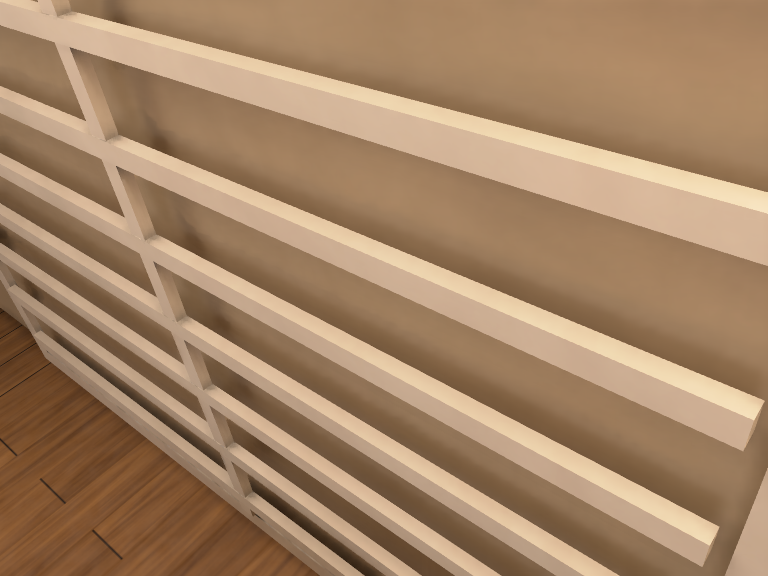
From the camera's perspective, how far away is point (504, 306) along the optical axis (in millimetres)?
702

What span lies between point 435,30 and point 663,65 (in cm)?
21.4

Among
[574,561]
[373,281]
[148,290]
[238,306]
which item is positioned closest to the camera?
[373,281]

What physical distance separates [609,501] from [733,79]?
0.448 metres

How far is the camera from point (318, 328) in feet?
3.231

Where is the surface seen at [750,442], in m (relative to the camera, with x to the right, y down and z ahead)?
(0.351, 0.148, 0.682)

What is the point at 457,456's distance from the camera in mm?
1064

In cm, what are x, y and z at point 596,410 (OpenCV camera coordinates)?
(24.0, 13.8, 80.2)

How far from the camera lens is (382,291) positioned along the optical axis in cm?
95.0

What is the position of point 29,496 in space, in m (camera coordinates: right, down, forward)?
(-1.003, 0.590, 2.013)

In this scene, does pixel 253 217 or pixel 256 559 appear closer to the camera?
pixel 253 217

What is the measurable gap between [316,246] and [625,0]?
0.447 meters

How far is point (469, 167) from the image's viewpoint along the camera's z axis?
2.026ft

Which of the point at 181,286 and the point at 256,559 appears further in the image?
the point at 256,559

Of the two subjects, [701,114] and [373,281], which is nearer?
[701,114]

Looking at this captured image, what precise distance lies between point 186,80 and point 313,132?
0.521ft

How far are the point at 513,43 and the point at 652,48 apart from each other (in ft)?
0.399

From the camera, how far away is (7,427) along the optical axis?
222.6cm

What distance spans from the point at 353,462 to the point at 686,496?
2.228 feet

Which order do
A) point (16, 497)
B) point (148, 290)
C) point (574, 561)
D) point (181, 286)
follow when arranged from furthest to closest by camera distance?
point (16, 497), point (148, 290), point (181, 286), point (574, 561)

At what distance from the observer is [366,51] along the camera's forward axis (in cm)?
72.6

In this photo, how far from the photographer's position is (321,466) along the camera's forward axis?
4.144ft

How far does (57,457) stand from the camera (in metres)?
2.112
